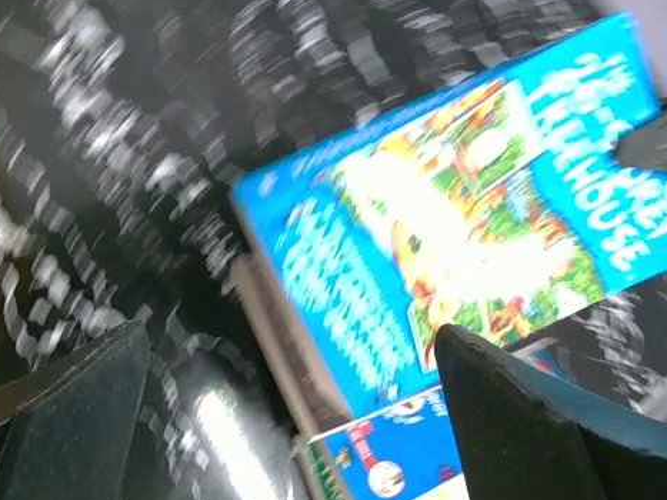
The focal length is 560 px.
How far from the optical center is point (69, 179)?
40.4 centimetres

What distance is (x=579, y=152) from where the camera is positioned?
266mm

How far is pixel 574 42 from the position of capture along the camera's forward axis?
0.254m

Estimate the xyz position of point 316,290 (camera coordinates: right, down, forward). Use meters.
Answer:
(-0.008, 0.018, 0.252)

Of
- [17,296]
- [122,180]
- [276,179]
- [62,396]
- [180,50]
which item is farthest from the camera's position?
[180,50]

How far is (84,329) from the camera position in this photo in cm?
37.8

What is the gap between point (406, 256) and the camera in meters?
0.259

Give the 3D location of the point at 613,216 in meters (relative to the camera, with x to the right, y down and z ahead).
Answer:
(0.135, -0.016, 0.276)

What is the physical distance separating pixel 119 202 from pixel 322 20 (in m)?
0.262

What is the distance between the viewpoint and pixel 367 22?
54.8 centimetres

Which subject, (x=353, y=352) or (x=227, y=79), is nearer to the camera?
(x=353, y=352)

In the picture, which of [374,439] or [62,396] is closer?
[62,396]

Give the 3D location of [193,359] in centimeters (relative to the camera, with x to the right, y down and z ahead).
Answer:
(-10.2, 8.0, 39.9)

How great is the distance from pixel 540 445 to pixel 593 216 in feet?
0.700

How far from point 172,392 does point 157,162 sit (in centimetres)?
17.7

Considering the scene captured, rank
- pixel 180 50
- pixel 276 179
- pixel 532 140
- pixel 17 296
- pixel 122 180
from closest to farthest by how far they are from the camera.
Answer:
pixel 276 179 < pixel 532 140 < pixel 17 296 < pixel 122 180 < pixel 180 50

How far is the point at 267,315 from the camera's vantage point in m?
0.401

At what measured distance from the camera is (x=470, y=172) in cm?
25.7

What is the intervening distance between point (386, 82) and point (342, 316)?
0.337 metres

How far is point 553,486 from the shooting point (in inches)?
3.31

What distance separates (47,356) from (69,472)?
31.0cm

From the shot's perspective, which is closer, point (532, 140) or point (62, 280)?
point (532, 140)

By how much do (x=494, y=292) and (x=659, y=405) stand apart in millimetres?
373
